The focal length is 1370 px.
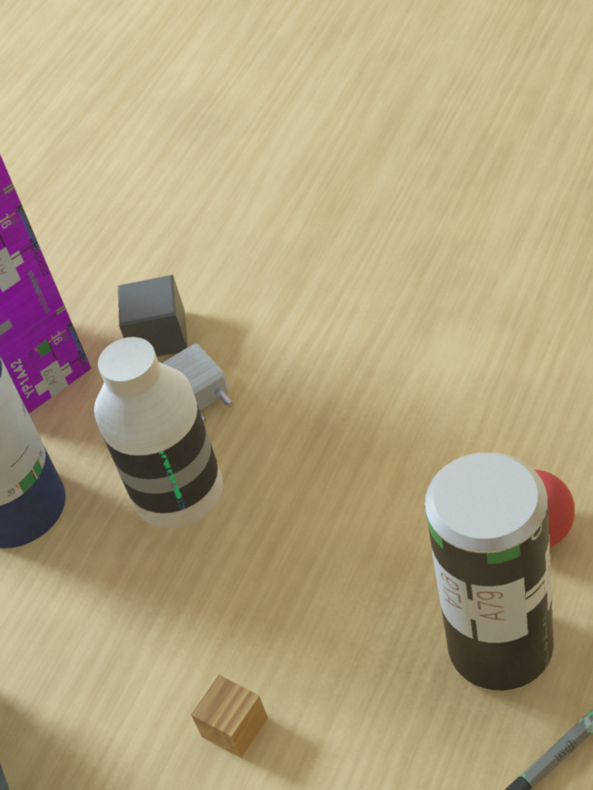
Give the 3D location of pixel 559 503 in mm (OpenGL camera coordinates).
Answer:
(135, -56, -701)

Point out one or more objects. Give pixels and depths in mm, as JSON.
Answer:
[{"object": "bottle", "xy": [156, 436], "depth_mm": 715}, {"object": "can", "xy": [493, 568], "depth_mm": 590}]

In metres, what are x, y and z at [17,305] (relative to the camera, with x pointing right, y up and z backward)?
(-0.163, 0.052, -0.797)

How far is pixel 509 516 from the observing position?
584 millimetres

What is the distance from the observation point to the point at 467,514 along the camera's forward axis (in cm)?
58.8

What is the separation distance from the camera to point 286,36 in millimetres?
1061

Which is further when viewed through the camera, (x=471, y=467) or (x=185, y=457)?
(x=185, y=457)

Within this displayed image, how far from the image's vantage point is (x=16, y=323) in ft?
2.638

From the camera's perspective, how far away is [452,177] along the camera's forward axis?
927 millimetres

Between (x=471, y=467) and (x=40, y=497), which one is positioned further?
(x=40, y=497)

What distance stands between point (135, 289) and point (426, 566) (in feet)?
0.861

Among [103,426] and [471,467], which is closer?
[471,467]

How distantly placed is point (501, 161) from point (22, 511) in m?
0.403

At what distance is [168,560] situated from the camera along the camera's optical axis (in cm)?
76.3

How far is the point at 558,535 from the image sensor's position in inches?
27.73

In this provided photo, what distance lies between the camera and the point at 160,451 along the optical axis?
0.724 metres

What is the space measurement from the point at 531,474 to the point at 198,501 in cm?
23.3

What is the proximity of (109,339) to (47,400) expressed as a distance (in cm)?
5.9
